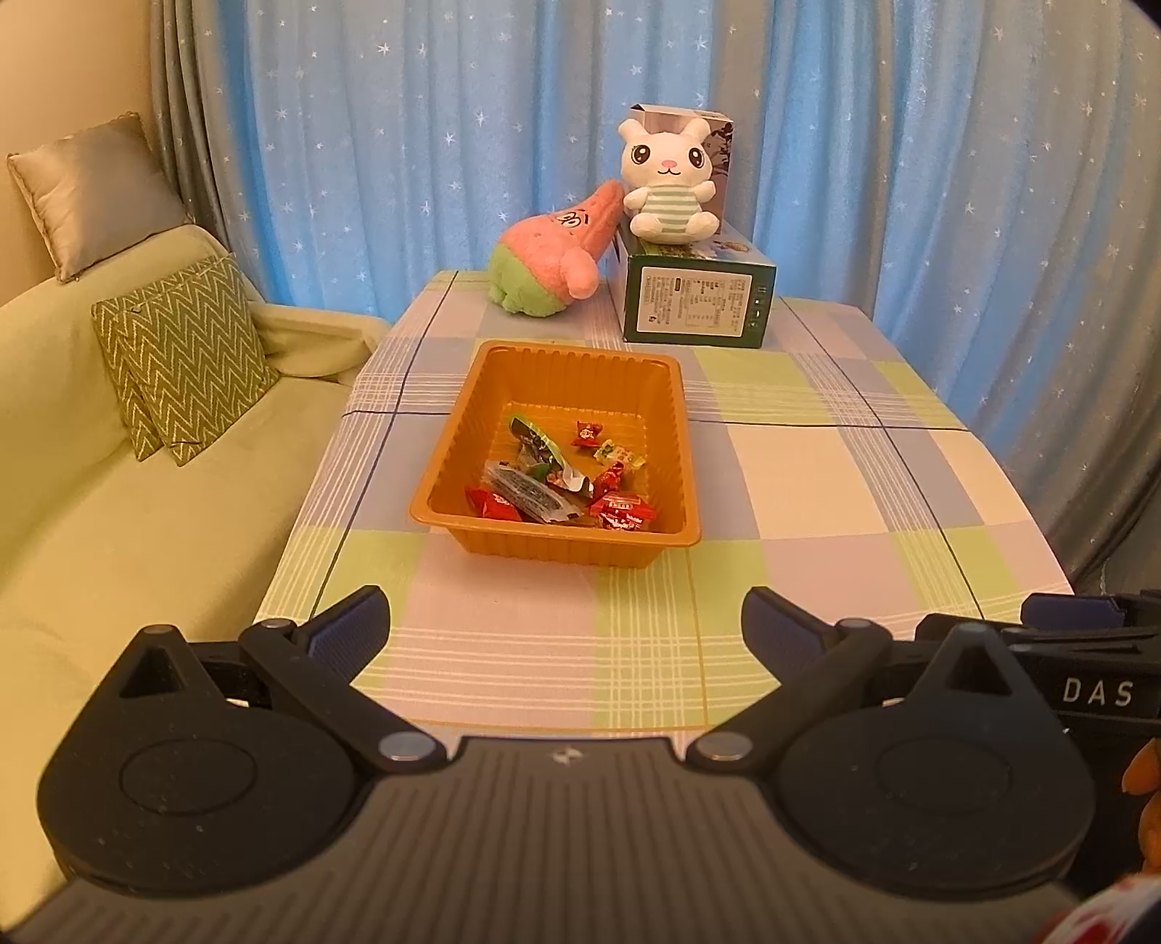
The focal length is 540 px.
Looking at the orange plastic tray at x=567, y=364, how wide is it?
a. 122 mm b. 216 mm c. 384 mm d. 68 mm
b
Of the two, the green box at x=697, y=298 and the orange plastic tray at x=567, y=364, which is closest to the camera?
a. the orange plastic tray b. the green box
a
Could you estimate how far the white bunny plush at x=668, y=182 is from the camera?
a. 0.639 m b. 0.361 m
a
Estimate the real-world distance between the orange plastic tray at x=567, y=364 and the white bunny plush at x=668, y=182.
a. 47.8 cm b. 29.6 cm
b
